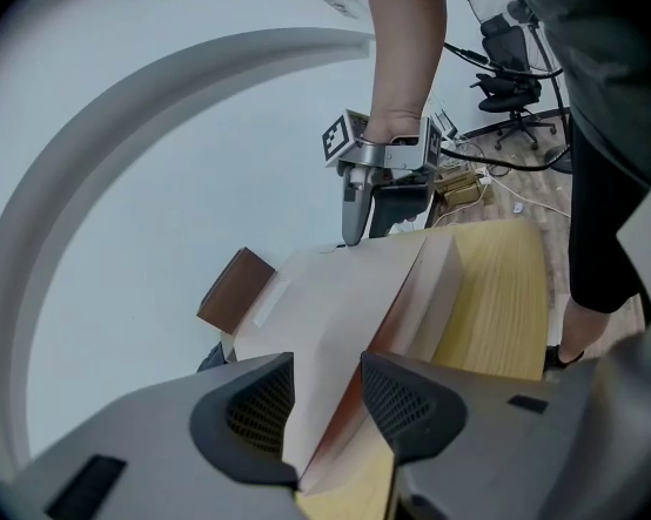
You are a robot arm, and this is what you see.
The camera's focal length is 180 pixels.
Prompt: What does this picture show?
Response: A gripper's two jaws reach toward a large white box on a light wooden table while a person's arm holds another gripper device over the far side, with an office chair in the background.

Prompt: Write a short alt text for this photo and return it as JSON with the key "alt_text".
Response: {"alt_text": "Gripper jaws around the edge of a white box on a wooden table, with a person holding another gripper device behind it"}

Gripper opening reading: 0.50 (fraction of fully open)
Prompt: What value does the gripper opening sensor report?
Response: The gripper opening reads 0.50 of fully open.

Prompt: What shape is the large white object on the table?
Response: Box-shaped, with flat sides

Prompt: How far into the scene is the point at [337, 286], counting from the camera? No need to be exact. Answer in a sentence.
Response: It's 21 cm away.

